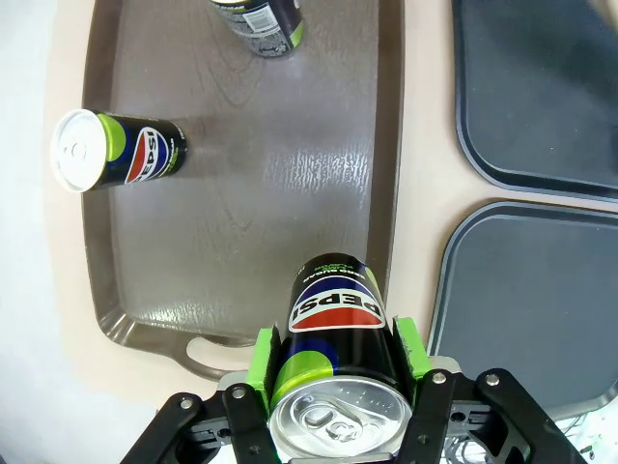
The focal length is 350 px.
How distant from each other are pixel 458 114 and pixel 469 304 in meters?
0.175

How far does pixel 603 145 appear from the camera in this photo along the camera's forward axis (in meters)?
0.257

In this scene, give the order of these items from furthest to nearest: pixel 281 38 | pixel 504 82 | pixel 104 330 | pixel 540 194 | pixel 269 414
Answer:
pixel 104 330 > pixel 540 194 > pixel 504 82 > pixel 281 38 > pixel 269 414

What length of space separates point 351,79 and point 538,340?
1.069 feet

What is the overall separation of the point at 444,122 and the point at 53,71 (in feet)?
1.337

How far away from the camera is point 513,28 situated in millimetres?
241

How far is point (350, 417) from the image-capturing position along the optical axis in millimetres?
104

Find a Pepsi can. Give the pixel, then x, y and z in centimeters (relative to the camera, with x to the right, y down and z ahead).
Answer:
[333, 309], at (1.0, 3.0, 14.4)

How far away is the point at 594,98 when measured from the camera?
0.807ft

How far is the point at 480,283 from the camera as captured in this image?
0.301 metres

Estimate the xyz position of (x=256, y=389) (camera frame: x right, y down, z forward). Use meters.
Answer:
(-0.017, 0.049, 0.106)

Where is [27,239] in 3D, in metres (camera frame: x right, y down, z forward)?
(-0.350, 0.003, 0.334)

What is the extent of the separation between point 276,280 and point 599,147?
0.353 meters

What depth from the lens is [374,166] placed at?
0.281 metres

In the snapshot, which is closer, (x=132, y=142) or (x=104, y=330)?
(x=132, y=142)

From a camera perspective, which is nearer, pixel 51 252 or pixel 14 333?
pixel 51 252

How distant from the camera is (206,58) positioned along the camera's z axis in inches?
10.59

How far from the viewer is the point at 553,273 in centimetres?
29.3
